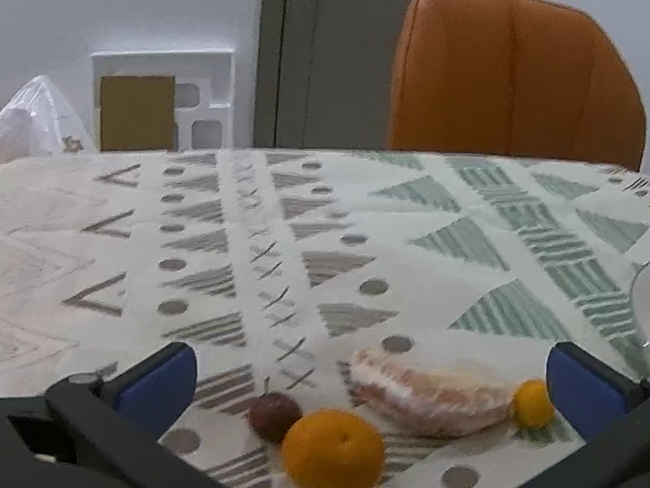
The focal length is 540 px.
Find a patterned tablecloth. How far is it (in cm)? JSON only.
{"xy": [249, 243], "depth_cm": 35.4}
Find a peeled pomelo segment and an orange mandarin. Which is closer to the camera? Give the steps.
Peeled pomelo segment: at (429, 392), depth ≈ 24.3 cm
Orange mandarin: at (333, 451), depth ≈ 19.4 cm
Comparison: 19.4 < 24.3
Closer: orange mandarin
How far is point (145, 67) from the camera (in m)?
1.447
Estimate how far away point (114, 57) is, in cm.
140.5
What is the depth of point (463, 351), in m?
0.294
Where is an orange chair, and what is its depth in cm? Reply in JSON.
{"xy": [515, 82], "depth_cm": 79.5}
